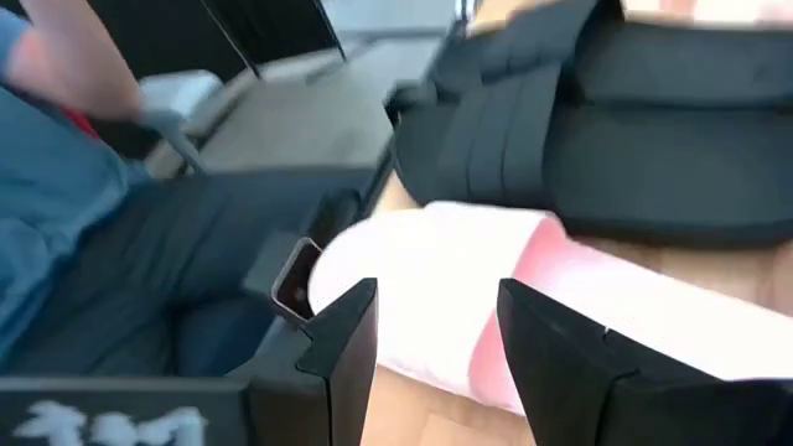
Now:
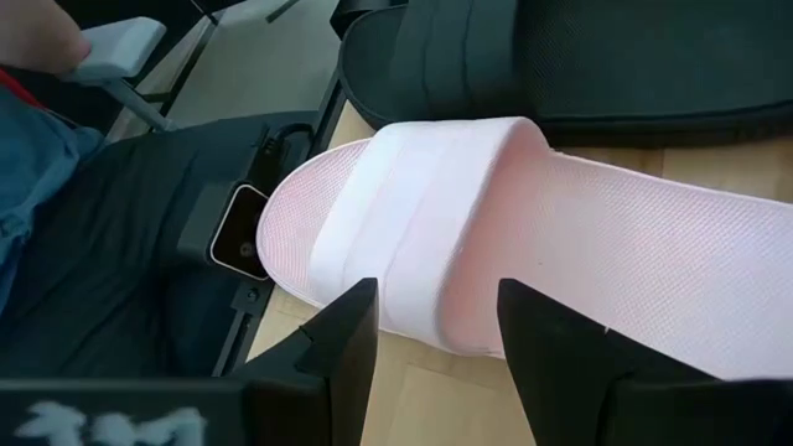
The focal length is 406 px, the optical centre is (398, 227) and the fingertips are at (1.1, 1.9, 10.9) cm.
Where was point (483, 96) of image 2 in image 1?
[516, 188]
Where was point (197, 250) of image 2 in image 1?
[263, 292]
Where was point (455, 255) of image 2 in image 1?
[490, 320]
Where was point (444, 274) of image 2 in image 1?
[479, 335]
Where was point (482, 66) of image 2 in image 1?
[517, 165]
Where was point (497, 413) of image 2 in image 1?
out of view
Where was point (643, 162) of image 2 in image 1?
[645, 256]
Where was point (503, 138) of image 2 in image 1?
[531, 227]
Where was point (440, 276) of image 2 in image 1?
[476, 338]
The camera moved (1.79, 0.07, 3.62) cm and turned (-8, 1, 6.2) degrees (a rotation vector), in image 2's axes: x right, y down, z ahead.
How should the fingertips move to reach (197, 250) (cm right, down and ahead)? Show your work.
In image 1: (263, 292)
Lens distortion: small
Corrected for the turn = (263, 292) rotated by (8, -1, -6.2) degrees = (262, 249)
Parallax in x = 262 - 197 = 65 px
Pixels from centre = 262 - 398 = -136 px
Depth = (focal length * move right - pixels from centre * move ahead) / parallax = (406 * 1.79 - (-136) * 3.62) / 65 = (726.74 - (-492.32)) / 65 = 1219.06 / 65 = 18.8 cm
Right of the camera = (x - centre x) * depth / focal length = (197 - 398) * 18.8 / 406 = -9.3 cm
Down from the camera = (y - centre y) * depth / focal length = (250 - 227) * 18.8 / 406 = 1.1 cm
Offset = (right, down, depth) - fingertips = (-9.3, 1.1, 18.8) - (1.1, 1.9, 10.9) = (-10.4, -0.8, 7.9) cm
Would closing now pinch that exact spot? no
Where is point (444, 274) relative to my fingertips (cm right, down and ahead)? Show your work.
In image 1: (479, 335)
Lens distortion: small
Corrected for the turn = (479, 335) rotated by (8, -1, -6.2) degrees = (478, 267)
Parallax in x = 478 - 444 = 34 px
Pixels from centre = 478 - 398 = 80 px
Depth = (focal length * move right - pixels from centre * move ahead) / parallax = (406 * 1.79 - 80 * 3.62) / 34 = (726.74 - 289.6) / 34 = 437.14 / 34 = 12.9 cm
Right of the camera = (x - centre x) * depth / focal length = (444 - 398) * 12.9 / 406 = 1.5 cm
Down from the camera = (y - centre y) * depth / focal length = (274 - 227) * 12.9 / 406 = 1.5 cm
Offset = (right, down, depth) - fingertips = (1.5, 1.5, 12.9) - (1.1, 1.9, 10.9) = (0.4, -0.4, 2.0) cm
Would closing now pinch that exact spot? no
